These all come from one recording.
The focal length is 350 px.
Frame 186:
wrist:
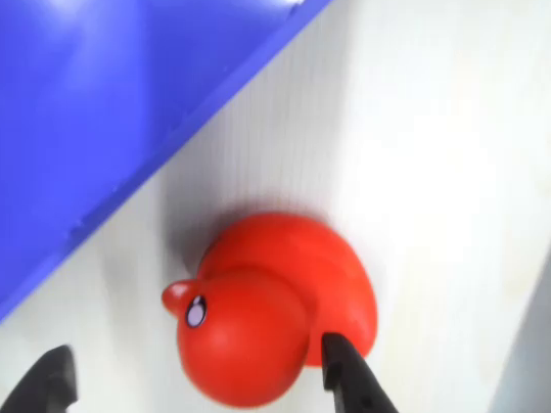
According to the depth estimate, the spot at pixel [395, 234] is 144 millimetres from the camera.
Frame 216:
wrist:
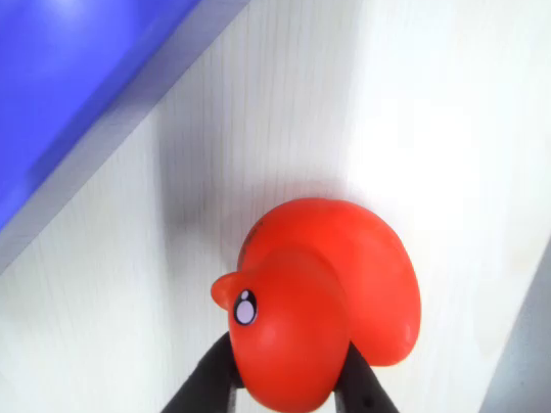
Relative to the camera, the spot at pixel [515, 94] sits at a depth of 134 millimetres.
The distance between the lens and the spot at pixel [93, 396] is 141 millimetres.
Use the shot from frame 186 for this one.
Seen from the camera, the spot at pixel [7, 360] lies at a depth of 135 millimetres.
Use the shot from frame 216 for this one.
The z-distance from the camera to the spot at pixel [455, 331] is 150 millimetres.
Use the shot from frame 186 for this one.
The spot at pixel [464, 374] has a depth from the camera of 154 millimetres.
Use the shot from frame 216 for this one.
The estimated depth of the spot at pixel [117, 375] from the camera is 141 millimetres.
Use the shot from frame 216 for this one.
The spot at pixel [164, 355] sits 141 millimetres from the camera.
